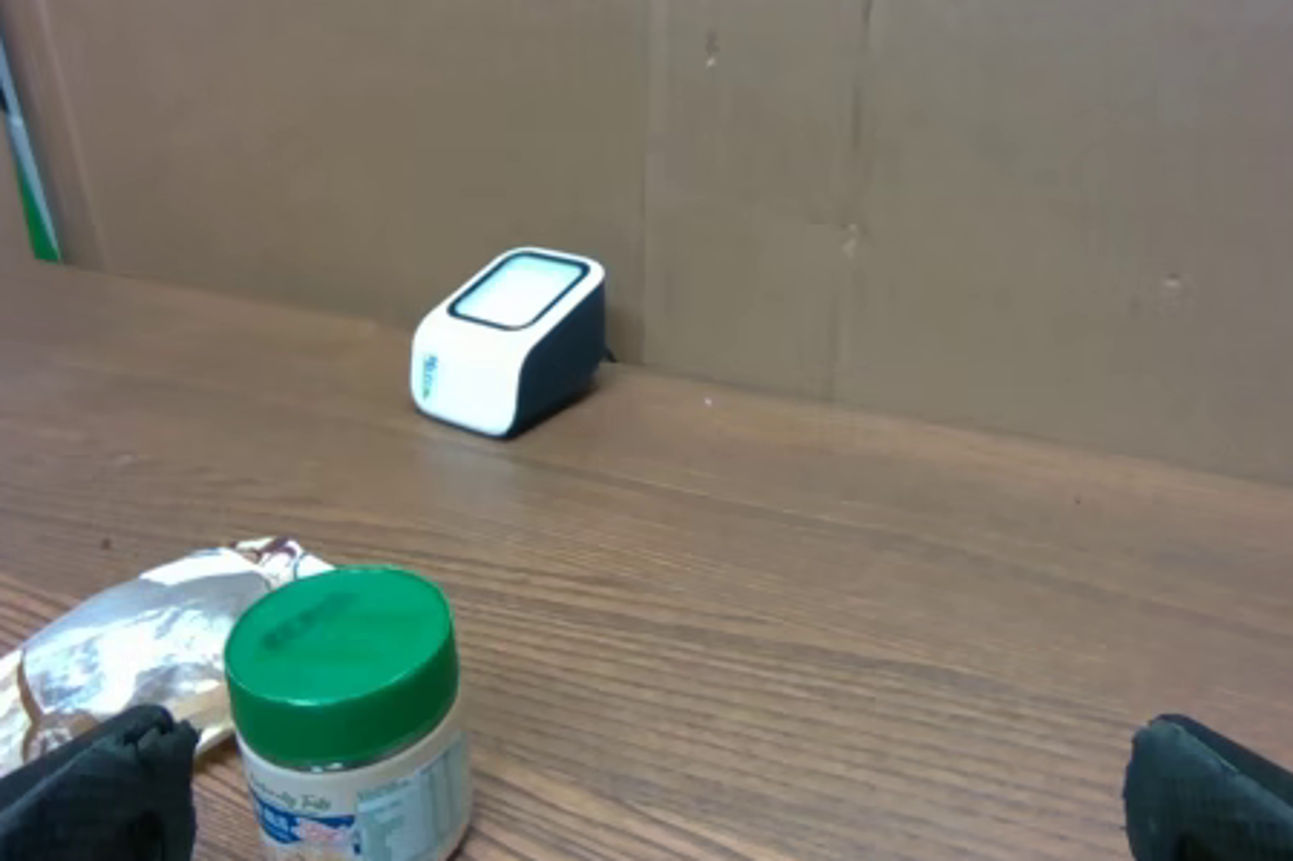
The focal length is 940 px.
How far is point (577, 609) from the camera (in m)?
0.428
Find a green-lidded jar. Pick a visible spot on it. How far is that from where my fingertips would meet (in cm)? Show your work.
Where the fingertips would meet: pixel (680, 759), depth ≈ 9.5 cm
Green-lidded jar: pixel (341, 660), depth ≈ 26.6 cm
Ahead = object depth − fingertip depth = 26.6 − 9.5 = 17.1 cm
Right of the fingertips ≈ -9.7 cm
Down from the fingertips ≈ 3.5 cm
Straight-line distance = √(ahead² + right² + down²) = √(17.1² + (-9.7)² + 3.5²) = 20.0 cm
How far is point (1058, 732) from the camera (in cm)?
36.1
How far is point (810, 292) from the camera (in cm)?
63.0
